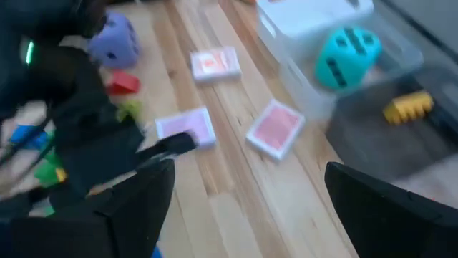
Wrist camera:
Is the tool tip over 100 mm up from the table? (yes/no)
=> yes
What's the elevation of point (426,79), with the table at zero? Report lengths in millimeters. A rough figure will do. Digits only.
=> 55
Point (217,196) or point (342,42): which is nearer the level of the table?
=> point (217,196)
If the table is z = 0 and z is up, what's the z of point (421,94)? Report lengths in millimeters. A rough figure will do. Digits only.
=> 29
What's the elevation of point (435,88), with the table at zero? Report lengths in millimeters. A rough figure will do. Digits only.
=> 51
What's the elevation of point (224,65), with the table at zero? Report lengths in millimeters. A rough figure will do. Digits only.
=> 19
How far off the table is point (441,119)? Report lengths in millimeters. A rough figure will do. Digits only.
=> 20
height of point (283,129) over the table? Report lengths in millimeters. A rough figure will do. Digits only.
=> 18
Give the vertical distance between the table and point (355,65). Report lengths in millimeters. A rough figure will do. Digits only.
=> 77
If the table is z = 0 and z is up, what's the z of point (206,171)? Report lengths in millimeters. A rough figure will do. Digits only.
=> 0
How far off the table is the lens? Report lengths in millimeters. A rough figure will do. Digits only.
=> 360
